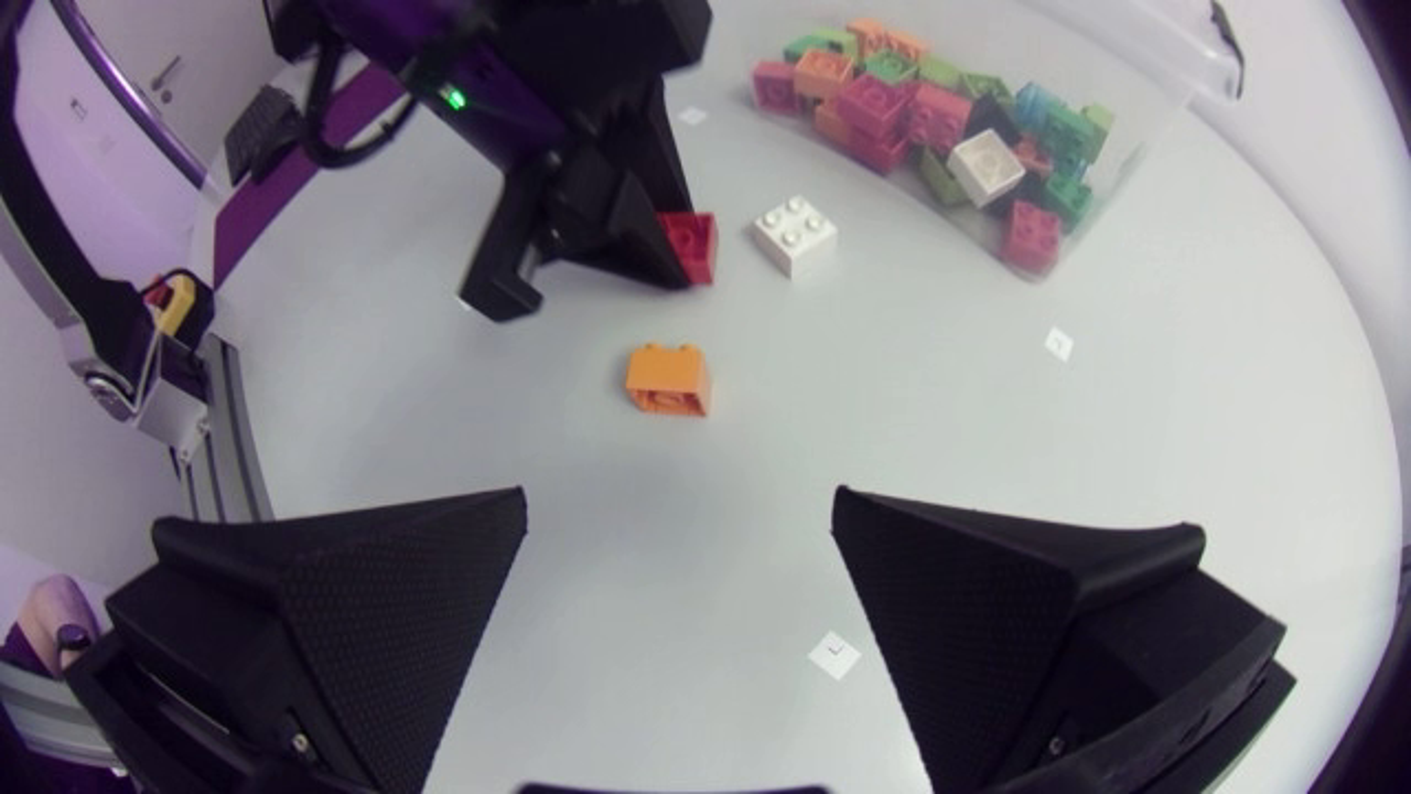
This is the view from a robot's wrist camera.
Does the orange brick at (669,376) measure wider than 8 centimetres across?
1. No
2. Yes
1.
